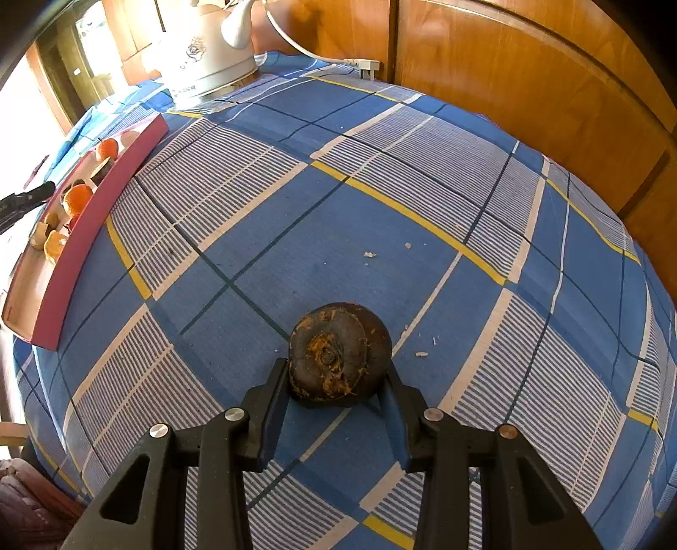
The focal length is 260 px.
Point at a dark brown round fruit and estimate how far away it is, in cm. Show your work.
Pixel: (338, 349)
Opposite edges: (288, 353), (391, 354)
Apparent span = √((391 - 288)² + (354 - 353)²) = 103 px
True span ≈ 4.4 cm
Distance = focal length × true span / apparent span = 260 × 4.4 / 103 = 11.1 cm
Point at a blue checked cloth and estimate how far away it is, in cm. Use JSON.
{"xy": [381, 211], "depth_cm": 16.1}
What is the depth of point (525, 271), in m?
0.14
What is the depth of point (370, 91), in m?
0.24
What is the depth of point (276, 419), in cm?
8.2
